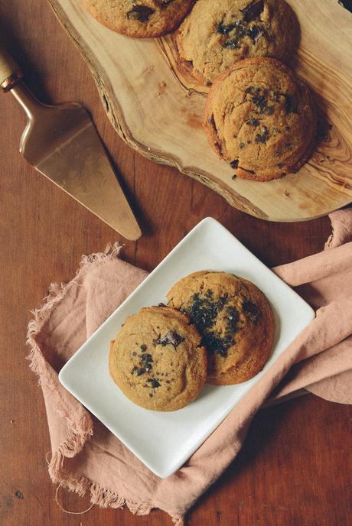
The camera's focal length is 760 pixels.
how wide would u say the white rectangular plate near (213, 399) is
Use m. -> 0.133 m
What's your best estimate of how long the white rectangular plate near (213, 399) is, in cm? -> 19.7 cm
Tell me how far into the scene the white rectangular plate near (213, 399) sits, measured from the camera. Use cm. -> 65.8 cm
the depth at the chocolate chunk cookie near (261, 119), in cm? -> 60.7 cm
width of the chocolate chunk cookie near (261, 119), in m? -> 0.088 m
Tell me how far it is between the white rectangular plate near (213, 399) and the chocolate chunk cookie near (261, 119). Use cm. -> 24.0 cm
